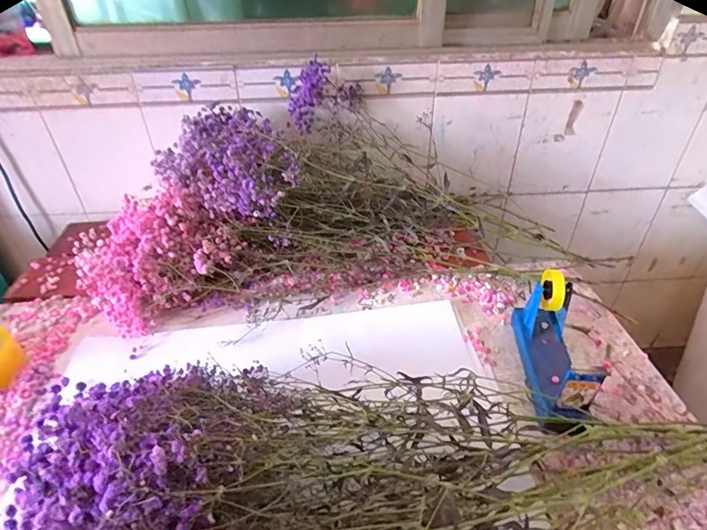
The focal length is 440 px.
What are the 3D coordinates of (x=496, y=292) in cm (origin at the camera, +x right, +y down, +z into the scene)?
(25.6, 4.9, 78.1)

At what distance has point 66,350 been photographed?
0.702 meters

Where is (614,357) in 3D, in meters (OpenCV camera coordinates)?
(0.401, 0.143, 0.668)

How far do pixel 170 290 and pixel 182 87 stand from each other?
44.4cm

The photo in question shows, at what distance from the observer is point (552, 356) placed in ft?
2.077

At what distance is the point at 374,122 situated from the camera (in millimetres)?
932

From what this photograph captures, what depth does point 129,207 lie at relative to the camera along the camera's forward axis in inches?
30.53

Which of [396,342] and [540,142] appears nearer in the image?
[396,342]

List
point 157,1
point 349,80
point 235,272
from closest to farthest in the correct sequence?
point 235,272 → point 349,80 → point 157,1

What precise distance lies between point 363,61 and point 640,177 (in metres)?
0.747

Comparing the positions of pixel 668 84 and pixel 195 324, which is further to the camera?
pixel 668 84

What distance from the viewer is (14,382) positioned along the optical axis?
0.641 m

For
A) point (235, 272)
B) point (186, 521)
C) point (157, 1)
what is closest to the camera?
point (186, 521)

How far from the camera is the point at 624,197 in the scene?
1120mm

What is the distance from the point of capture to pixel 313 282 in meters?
0.776

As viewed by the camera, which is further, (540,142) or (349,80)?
(540,142)

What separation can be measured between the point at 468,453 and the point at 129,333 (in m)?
0.549

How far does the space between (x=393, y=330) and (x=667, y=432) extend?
38.1 cm

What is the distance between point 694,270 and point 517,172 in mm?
706

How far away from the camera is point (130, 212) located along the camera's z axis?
75.6 cm

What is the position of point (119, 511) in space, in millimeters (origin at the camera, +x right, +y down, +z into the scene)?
(-188, 198, 351)

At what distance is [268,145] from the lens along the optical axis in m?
0.762

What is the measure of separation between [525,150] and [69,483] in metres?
1.017
